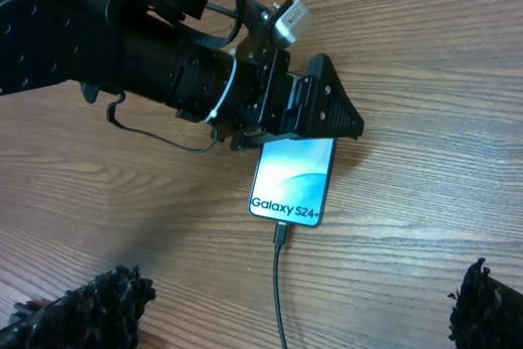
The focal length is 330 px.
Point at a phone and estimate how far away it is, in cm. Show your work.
Position in the image: (296, 161)
Opposite edges: (257, 170), (328, 184)
Size in the image = sqrt((328 - 257)^2 + (184 - 170)^2) = 72 px
True size: about 7.8 cm
Distance from the camera = focal length * true size / size in the image = 330 * 7.8 / 72 = 35.8 cm
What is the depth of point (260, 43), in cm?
27.8
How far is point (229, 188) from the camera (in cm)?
39.1
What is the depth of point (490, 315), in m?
0.080
